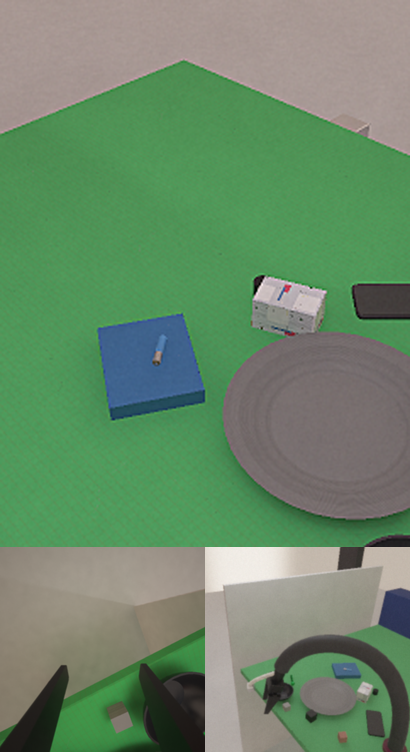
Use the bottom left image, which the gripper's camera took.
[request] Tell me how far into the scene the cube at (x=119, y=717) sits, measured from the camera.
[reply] 18 cm
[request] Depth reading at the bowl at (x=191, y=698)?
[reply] 22 cm
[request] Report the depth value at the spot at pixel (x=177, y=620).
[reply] 69 cm
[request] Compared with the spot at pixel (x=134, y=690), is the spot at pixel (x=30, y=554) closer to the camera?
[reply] no
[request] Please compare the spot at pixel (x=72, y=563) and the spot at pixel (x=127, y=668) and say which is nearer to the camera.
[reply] the spot at pixel (x=127, y=668)
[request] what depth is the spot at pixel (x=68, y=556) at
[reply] 94 cm
